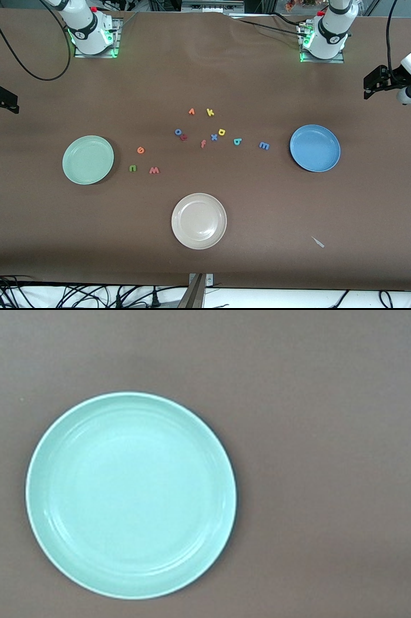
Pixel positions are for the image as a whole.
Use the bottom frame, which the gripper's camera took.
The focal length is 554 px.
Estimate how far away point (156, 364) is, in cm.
52.4
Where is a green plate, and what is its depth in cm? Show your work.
Position in the image: (131, 494)
Opposite edges: (24, 496), (236, 496)
Span in pixels = 236 - 24 = 212 px
Physical span ≈ 20.0 cm
Distance = focal length · physical span / span in pixels = 554 · 20.0 / 212 = 52.3 cm
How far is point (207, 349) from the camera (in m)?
0.522
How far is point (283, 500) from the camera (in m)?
0.553
